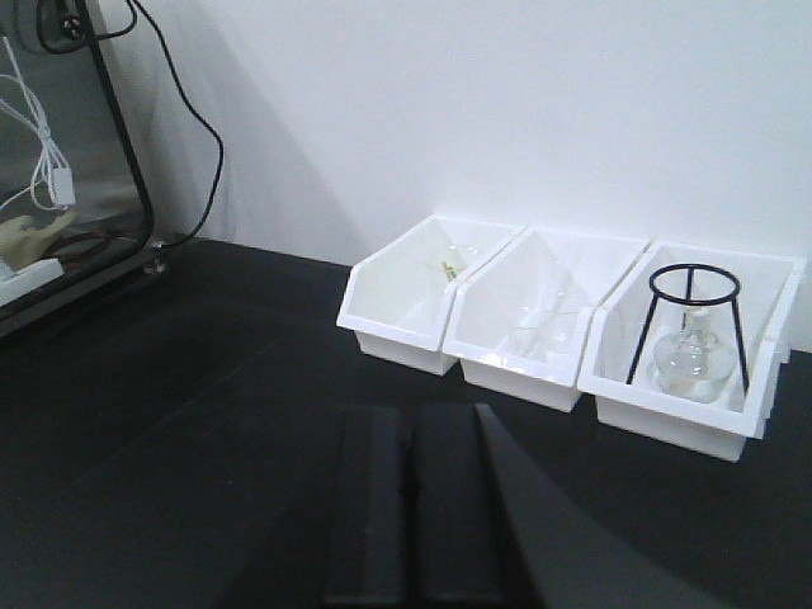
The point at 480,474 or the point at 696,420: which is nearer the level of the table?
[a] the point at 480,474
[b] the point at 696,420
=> [b]
